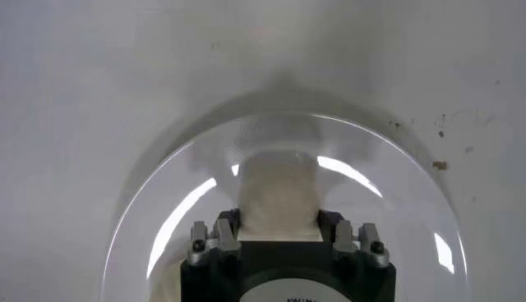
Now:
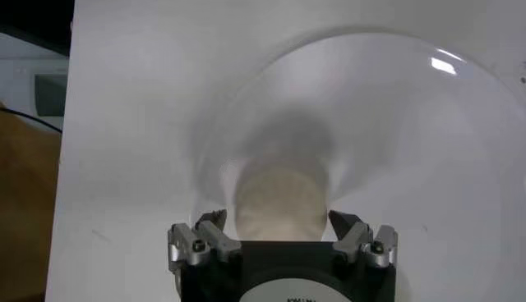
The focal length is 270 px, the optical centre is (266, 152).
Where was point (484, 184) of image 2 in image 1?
[401, 242]
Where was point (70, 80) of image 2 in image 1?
out of view
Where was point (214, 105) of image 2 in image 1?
[123, 187]
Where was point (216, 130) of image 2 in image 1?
[121, 226]
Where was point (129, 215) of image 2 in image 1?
out of view
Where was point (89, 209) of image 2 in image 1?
out of view
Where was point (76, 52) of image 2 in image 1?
out of view
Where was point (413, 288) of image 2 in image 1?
out of view
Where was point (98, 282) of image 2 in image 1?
out of view
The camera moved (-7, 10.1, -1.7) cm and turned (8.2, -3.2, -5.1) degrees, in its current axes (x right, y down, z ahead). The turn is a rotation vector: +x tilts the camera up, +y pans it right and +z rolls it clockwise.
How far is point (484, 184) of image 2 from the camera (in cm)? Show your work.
Same point in image 1: (401, 242)
Lens distortion: small
Without the rotation = (401, 242) rotated by (-8.2, 3.2, 5.1) degrees = (419, 305)
Disparity in y = 305 - 184 = 121 px
Pixels from centre = 305 - 152 = 153 px
Depth = (focal length * move down - pixels from centre * move ahead) / disparity = (270 * 10.1 - 153 * (-1.7)) / 121 = (2727 - (-260.1)) / 121 = 2987.1 / 121 = 24.7 cm
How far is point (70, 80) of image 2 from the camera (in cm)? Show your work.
Same point in image 1: out of view, so can't triangulate
Estimated depth ~ 26.4 cm
